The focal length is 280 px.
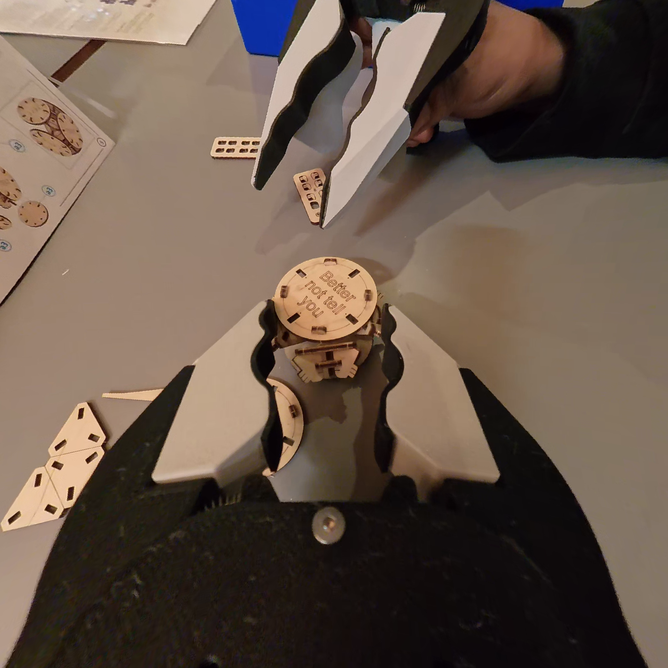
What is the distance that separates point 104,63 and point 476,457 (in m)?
0.48

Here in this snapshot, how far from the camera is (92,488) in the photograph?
0.06m

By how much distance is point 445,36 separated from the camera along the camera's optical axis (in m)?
0.12

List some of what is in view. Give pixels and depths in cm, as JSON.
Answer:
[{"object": "grey tabletop", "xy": [181, 289], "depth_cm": 19.1}]

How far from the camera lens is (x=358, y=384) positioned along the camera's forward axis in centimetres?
16.4

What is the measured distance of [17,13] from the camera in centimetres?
34.2

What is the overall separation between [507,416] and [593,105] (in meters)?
0.24

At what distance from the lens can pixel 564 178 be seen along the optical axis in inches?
8.72

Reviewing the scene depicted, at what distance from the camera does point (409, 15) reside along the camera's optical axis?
0.14 metres

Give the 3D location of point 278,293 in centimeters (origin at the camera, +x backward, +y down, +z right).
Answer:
(-14.6, -2.1, -2.9)

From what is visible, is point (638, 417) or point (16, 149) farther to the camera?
point (16, 149)

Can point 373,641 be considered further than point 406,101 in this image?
No

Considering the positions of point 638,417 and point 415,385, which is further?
point 638,417

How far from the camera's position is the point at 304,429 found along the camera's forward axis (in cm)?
15.5

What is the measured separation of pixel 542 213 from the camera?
0.21 m

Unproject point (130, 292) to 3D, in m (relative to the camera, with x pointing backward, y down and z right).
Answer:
(-0.191, -0.028, -0.138)

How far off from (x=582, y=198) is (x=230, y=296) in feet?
0.89

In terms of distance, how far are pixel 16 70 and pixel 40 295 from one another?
0.16m
